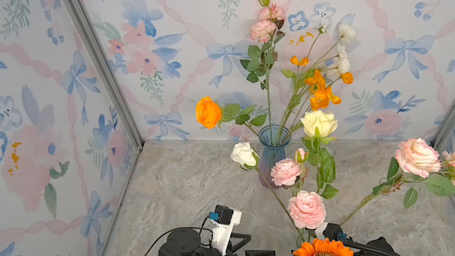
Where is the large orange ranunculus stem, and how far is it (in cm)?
(209, 113), 71.9 cm
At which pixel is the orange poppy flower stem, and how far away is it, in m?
(317, 94), 0.831 m
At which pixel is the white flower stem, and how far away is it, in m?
(336, 57), 0.885 m
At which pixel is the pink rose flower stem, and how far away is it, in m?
(260, 56), 0.878 m
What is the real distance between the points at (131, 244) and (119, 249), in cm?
3.9
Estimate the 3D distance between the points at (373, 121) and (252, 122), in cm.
57.5
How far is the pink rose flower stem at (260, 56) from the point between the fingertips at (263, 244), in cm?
52.3
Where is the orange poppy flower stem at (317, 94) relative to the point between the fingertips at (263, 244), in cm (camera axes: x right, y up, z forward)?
14.0, 36.7, 14.6
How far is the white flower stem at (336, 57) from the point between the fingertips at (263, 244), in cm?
56.3
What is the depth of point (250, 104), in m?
1.136
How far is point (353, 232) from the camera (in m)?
0.991
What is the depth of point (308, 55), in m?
0.879
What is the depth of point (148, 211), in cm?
103.9
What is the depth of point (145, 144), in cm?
124.8
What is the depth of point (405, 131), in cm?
124.0
